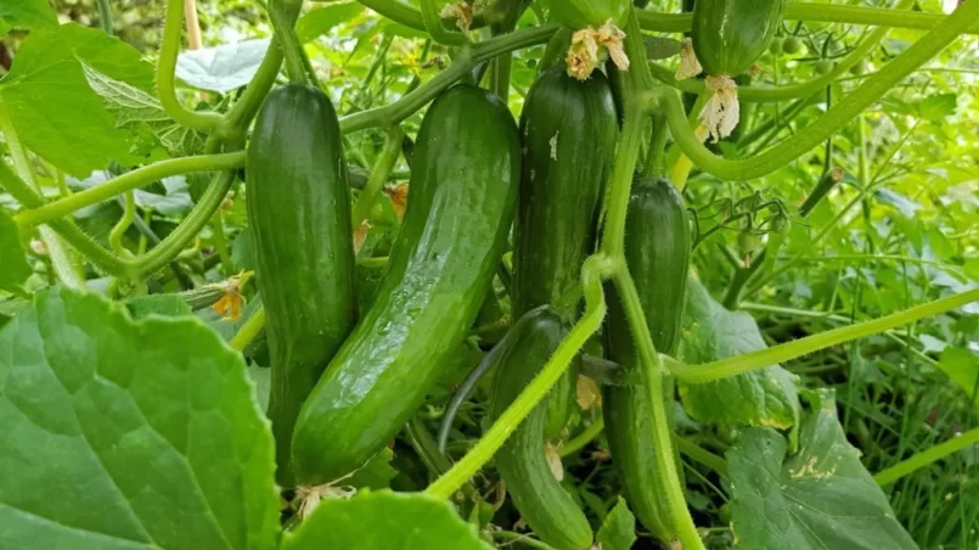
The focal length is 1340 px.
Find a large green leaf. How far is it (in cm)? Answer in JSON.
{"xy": [737, 389], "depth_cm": 64.1}
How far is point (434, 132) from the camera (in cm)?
53.4
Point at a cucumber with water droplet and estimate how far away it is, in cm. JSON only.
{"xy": [420, 286], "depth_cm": 51.6}
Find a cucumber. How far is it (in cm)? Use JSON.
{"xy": [298, 248], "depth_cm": 51.4}
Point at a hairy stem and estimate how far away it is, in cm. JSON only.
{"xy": [534, 386], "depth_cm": 47.3}
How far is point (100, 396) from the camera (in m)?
0.403
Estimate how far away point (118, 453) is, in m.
0.400
